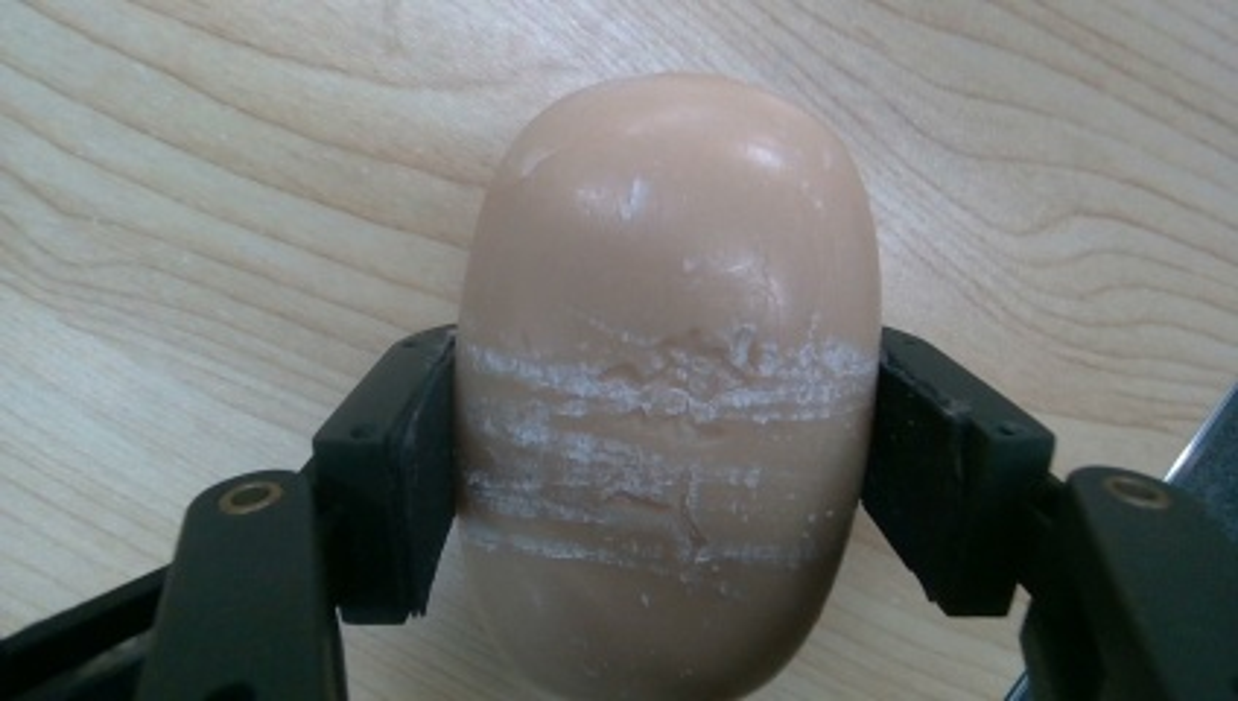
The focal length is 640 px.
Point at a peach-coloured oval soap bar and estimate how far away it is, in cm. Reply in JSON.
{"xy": [673, 328], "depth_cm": 7.4}
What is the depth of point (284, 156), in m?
0.11
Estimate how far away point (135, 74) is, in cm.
11.0
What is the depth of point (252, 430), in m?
0.12
